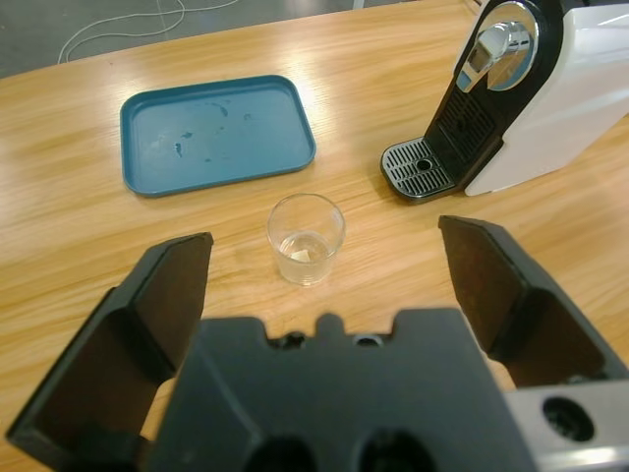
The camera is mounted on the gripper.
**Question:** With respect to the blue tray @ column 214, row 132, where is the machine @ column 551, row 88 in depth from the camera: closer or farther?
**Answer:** closer

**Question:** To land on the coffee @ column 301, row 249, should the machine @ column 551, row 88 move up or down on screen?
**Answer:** down

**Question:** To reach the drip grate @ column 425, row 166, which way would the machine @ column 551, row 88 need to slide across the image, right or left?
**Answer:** left

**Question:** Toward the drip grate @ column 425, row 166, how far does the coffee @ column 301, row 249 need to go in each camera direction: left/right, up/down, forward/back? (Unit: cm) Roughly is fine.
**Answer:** right 16, up 11, forward 3

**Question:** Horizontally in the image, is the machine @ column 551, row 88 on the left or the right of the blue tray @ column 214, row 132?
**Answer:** right

